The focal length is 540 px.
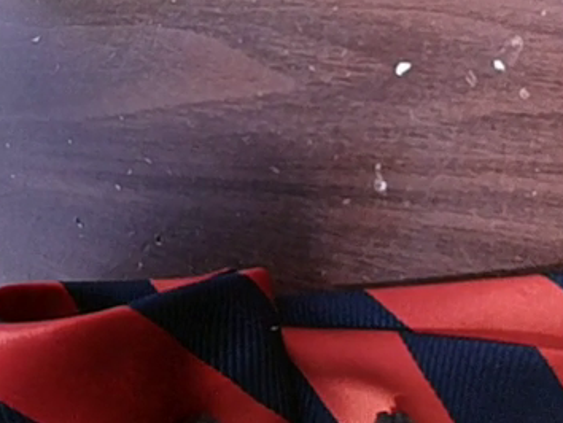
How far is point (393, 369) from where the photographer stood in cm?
9.7

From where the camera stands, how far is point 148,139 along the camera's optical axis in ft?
0.502

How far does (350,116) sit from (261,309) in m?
0.047

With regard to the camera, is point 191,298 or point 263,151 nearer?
point 191,298

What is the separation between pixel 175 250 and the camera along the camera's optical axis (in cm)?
14.2

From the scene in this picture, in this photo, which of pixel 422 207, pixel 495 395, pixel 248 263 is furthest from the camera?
pixel 248 263

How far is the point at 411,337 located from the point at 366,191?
3.3cm

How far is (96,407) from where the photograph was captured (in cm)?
7.5

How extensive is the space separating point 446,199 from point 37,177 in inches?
5.73

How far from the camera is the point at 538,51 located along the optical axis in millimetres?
96

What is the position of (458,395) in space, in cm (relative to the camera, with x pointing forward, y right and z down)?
(8.9, 3.1, 3.3)

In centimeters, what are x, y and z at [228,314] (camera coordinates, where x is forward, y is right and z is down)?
(9.9, -1.0, 1.9)

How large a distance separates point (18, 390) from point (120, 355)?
18 mm

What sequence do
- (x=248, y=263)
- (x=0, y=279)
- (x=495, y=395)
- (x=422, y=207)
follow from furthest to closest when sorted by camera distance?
(x=0, y=279) > (x=248, y=263) > (x=422, y=207) > (x=495, y=395)

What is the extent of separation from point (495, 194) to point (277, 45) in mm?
66

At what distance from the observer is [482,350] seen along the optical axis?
8.9cm

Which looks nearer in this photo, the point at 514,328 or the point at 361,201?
the point at 514,328

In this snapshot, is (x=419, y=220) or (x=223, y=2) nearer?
(x=419, y=220)

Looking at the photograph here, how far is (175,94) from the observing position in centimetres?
14.9

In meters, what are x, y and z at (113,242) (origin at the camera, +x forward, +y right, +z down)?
(0.156, -0.050, 0.010)

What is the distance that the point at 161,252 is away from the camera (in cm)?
14.5

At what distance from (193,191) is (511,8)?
90 mm

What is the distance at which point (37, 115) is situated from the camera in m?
0.190
